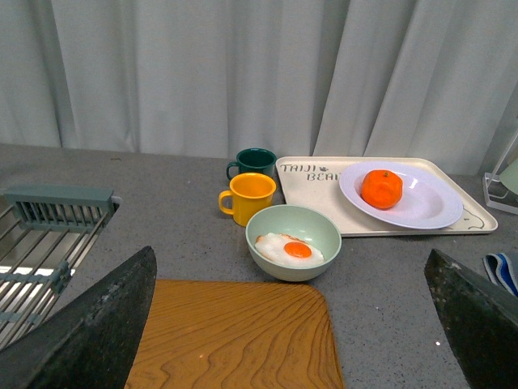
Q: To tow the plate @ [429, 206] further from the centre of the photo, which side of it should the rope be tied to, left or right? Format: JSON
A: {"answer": "right"}
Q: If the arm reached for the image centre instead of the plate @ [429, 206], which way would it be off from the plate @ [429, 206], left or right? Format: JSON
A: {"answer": "left"}
